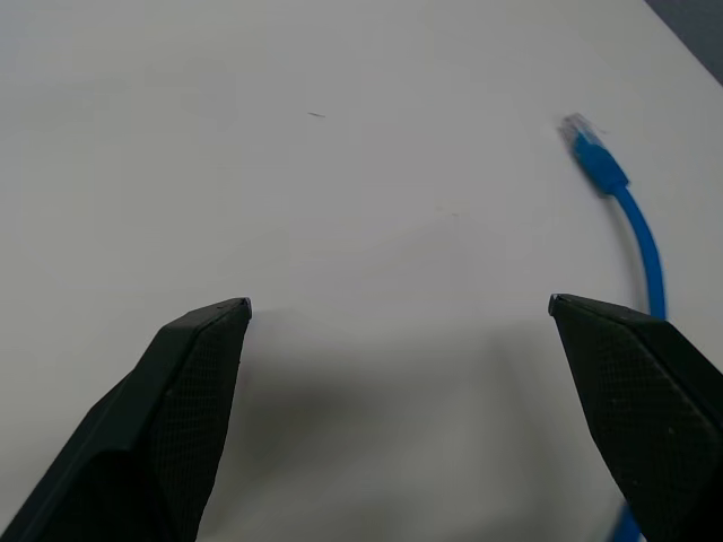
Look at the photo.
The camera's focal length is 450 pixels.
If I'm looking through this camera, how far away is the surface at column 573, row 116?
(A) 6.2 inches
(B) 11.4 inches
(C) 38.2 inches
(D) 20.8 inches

(A) 6.2 inches

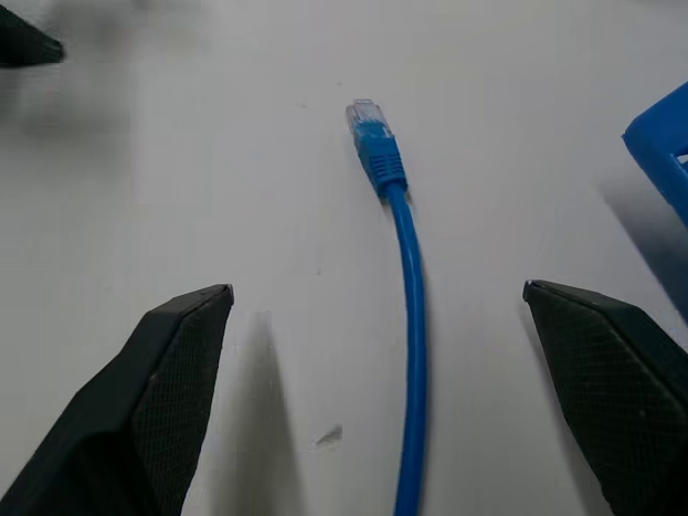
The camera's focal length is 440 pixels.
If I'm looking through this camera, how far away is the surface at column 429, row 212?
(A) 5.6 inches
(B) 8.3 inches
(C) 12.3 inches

(A) 5.6 inches

